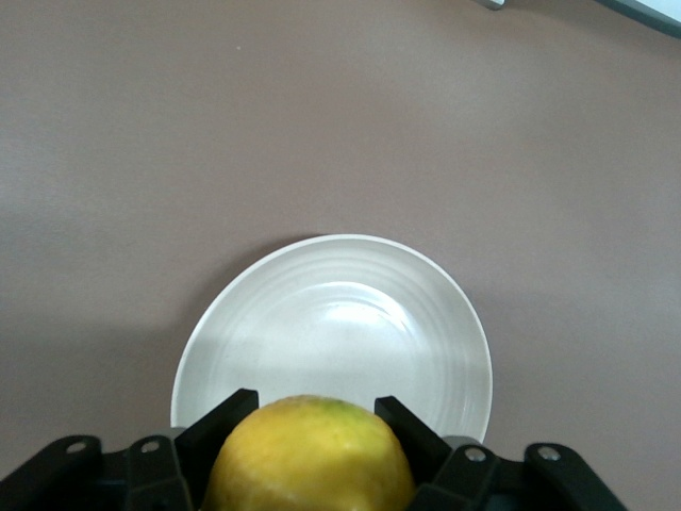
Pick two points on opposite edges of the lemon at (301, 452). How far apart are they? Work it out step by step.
Actual span ≈ 4.9 cm
Edge pixels: (219, 452), (403, 452)
Span in pixels = 403 - 219 = 184 px
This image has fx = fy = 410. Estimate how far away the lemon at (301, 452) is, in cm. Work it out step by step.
Distance = focal length × actual span / span in pixels = 410 × 4.9 / 184 = 10.9 cm
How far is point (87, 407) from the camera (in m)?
0.224
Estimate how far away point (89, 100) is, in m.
0.224
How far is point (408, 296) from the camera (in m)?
0.264
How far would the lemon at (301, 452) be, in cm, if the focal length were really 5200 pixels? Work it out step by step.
Distance = focal length × actual span / span in pixels = 5200 × 4.9 / 184 = 138.5 cm
